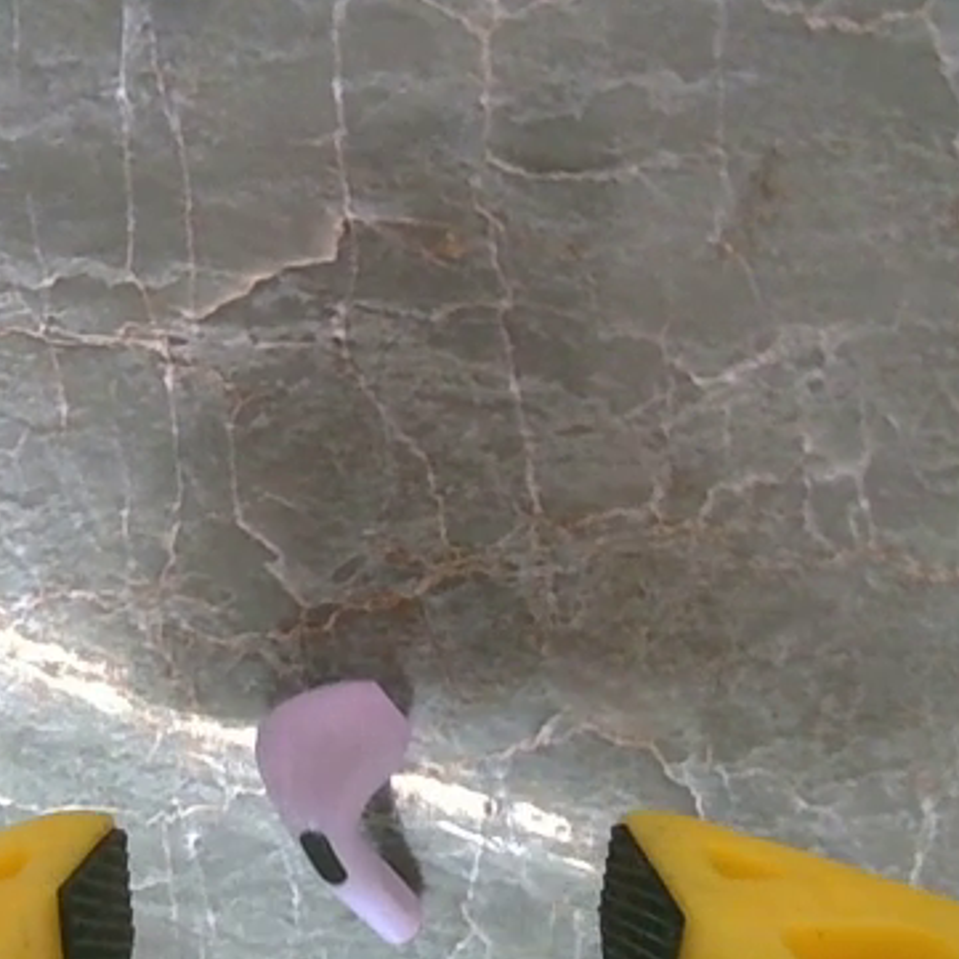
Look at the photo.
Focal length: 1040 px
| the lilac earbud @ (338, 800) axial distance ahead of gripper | 1.1cm. |
